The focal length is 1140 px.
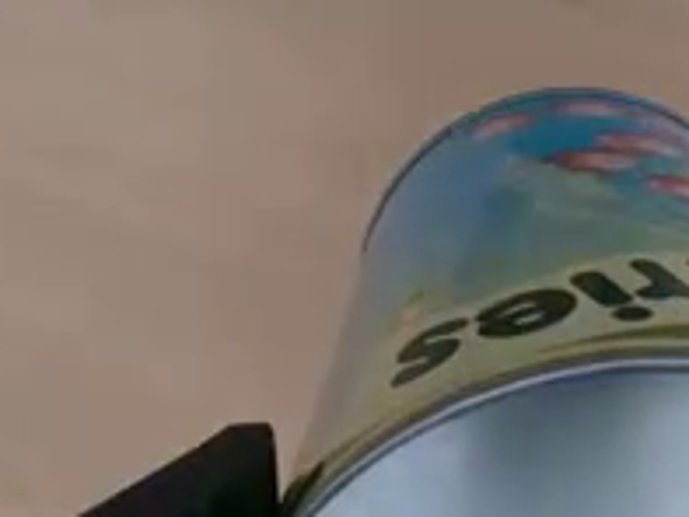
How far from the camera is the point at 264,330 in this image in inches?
9.01

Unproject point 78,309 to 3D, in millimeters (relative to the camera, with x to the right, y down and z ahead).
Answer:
(-51, 10, 233)

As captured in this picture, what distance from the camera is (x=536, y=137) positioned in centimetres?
13.6

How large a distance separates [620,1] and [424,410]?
7.29 inches

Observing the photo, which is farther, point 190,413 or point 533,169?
point 190,413

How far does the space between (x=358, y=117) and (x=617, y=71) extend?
51 mm

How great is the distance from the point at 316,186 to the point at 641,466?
14.0 cm

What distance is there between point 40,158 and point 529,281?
0.149 metres

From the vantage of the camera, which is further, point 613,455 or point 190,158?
point 190,158

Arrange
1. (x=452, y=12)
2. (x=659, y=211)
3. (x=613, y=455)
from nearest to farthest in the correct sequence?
1. (x=613, y=455)
2. (x=659, y=211)
3. (x=452, y=12)

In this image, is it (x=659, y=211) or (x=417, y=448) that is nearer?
(x=417, y=448)

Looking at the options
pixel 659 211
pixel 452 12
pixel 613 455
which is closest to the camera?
pixel 613 455

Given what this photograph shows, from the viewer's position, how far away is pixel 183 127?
225 millimetres

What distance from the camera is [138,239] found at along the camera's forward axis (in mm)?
229

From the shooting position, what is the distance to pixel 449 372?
0.091 metres

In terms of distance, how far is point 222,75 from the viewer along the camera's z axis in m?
0.222

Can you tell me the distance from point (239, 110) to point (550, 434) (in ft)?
0.473

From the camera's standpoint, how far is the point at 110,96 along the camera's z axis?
0.740ft

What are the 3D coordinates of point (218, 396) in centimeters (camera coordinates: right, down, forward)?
(-2.4, 2.8, 23.2)

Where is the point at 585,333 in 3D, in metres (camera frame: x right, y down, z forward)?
(0.020, 0.006, 0.089)

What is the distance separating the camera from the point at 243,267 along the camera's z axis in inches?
8.95

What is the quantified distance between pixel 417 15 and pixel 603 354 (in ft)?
0.458

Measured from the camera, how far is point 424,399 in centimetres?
9.0
